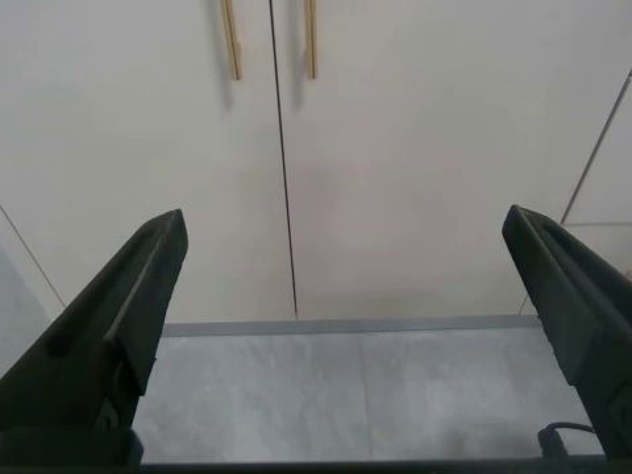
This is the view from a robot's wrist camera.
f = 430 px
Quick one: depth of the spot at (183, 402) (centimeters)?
About 79.1 cm from the camera.

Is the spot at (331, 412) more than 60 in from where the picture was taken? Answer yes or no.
No.

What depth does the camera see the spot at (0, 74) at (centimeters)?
I'd estimate 45.5 cm.

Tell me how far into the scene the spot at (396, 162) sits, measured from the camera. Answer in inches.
Estimated at 20.9 in.

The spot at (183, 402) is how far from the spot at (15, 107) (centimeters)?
Somewhere around 55.6 cm.

